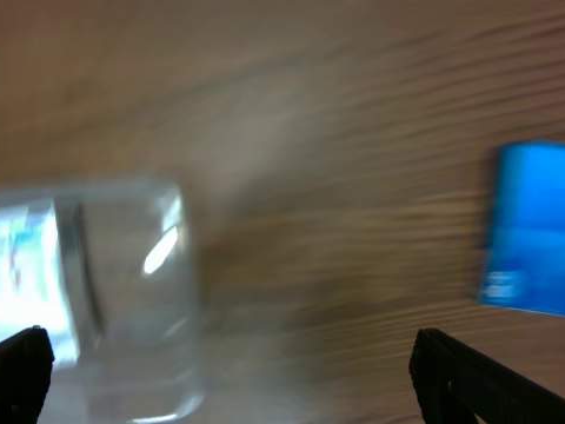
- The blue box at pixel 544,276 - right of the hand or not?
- yes
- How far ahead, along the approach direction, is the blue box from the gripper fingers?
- About 142 millimeters along the axis.
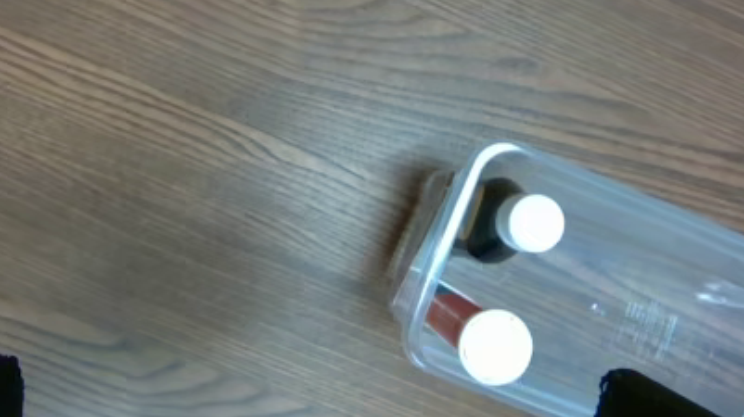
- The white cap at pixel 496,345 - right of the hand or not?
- yes
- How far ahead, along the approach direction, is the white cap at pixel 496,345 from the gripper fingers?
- About 143 millimeters along the axis.
